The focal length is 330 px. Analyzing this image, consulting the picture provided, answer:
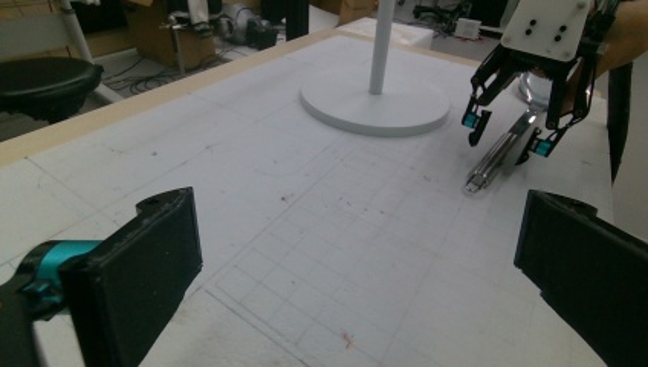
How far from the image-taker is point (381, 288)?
0.773 ft

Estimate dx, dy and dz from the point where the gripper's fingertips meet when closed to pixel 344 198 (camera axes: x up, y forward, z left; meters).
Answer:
(-0.006, 0.196, -0.009)

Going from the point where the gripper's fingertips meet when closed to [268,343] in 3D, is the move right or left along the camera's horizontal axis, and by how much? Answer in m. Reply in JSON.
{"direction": "left", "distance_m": 0.044}

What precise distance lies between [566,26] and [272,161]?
0.911ft

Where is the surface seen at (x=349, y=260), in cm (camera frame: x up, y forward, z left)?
(-5.9, 25.3, -1.9)

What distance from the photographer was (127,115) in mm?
410

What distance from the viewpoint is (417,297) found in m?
0.231

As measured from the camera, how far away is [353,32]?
754 mm

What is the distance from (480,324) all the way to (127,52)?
8.997 feet

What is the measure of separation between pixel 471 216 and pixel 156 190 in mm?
288

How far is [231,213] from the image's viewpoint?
0.939 ft

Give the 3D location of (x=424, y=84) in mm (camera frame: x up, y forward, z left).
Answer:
(150, 503, -152)

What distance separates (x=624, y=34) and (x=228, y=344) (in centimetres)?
41.7

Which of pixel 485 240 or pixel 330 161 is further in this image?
pixel 330 161

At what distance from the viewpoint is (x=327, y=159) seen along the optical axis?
0.356 metres

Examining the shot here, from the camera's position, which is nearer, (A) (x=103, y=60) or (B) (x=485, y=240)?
(B) (x=485, y=240)

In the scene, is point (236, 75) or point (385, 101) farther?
point (236, 75)

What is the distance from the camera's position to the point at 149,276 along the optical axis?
0.067 metres

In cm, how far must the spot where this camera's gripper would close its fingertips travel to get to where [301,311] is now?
13.3

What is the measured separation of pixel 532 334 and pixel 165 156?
0.352 metres

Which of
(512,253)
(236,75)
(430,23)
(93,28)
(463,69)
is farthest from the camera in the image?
(430,23)

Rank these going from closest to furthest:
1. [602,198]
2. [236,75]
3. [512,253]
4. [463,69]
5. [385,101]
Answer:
[512,253] → [602,198] → [385,101] → [236,75] → [463,69]

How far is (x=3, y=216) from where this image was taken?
269mm

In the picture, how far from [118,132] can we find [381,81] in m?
0.335

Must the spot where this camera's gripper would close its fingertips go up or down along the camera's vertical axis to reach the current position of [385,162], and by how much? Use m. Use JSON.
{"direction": "up", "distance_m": 0.030}

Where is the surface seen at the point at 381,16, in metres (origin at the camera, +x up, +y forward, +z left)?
(0.206, 0.406, -0.070)

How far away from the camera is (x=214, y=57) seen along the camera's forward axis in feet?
7.491
